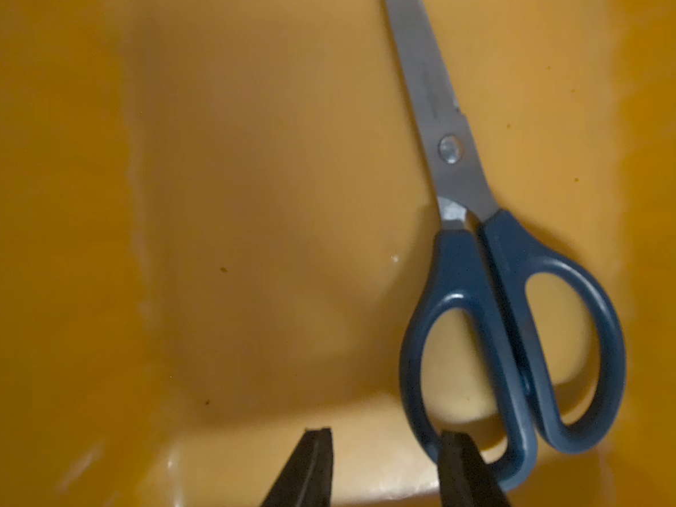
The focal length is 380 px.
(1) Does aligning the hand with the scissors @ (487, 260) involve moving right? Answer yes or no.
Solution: yes
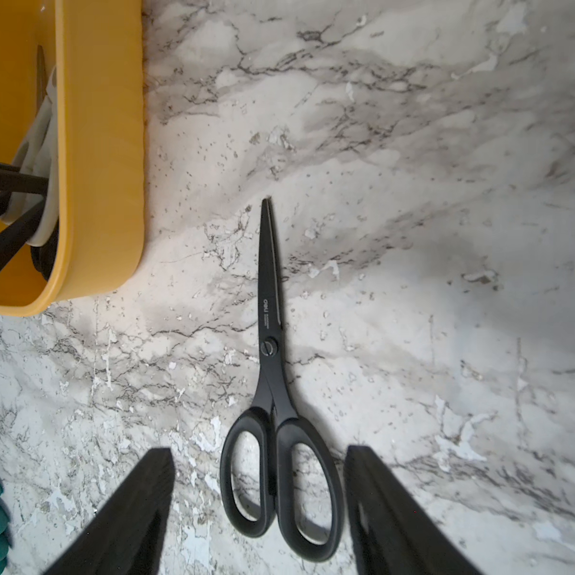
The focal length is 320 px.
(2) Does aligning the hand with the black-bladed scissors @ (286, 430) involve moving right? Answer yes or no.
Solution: yes
